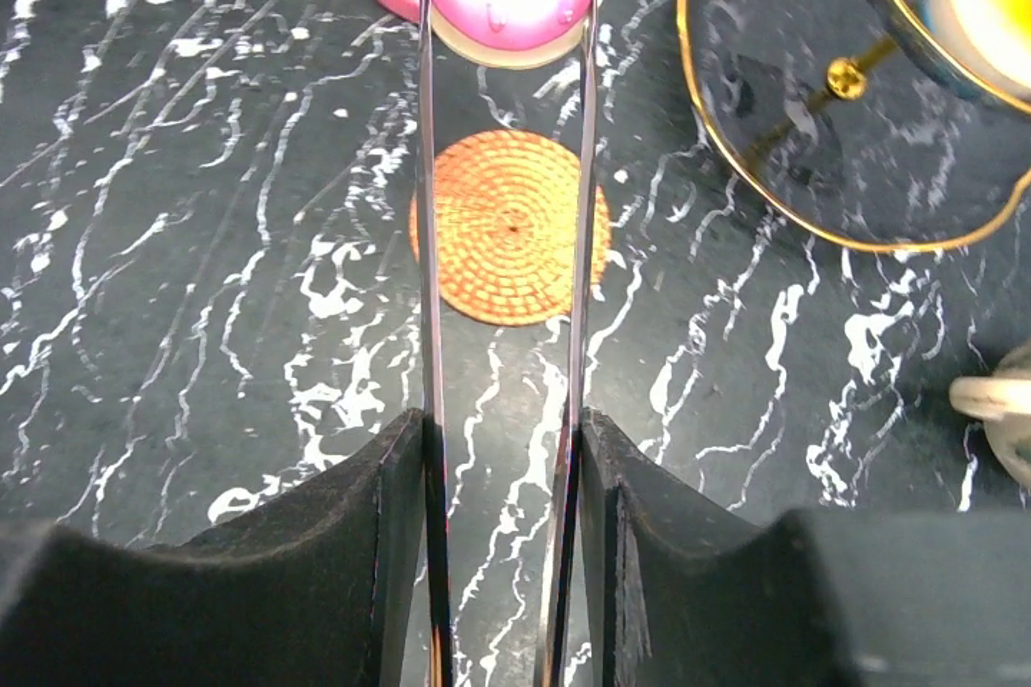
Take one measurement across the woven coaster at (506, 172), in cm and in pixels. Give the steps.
True span ≈ 10.5 cm
Opposite edges: (500, 323), (508, 130)
Span in the image = sqrt((508 - 500)^2 + (323 - 130)^2) = 193 px
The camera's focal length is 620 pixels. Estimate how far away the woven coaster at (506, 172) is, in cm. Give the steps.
Distance from the camera = focal length * true span / span in the image = 620 * 10.5 / 193 = 33.7 cm
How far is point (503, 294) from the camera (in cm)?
32.6
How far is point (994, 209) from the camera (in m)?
0.351
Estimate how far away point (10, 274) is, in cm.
29.2
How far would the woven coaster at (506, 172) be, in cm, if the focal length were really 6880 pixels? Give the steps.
Distance from the camera = focal length * true span / span in the image = 6880 * 10.5 / 193 = 374.3 cm
